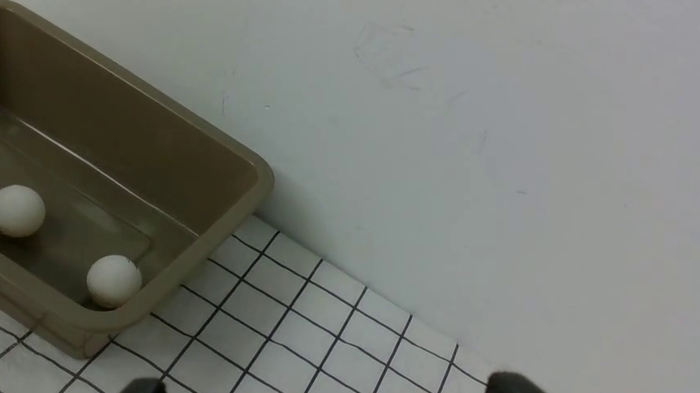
The camera is separated from the spot at x=603, y=247 by 563 mm.
Of the spot at x=231, y=250 and the spot at x=531, y=390, nearest the camera position is the spot at x=531, y=390.
Measured from the camera, the spot at x=375, y=172 is 612 mm away.
distance from the spot at x=603, y=247 to the spot at x=415, y=229 is roughly 147 mm
The camera depth at the spot at x=415, y=229 is 624 mm.
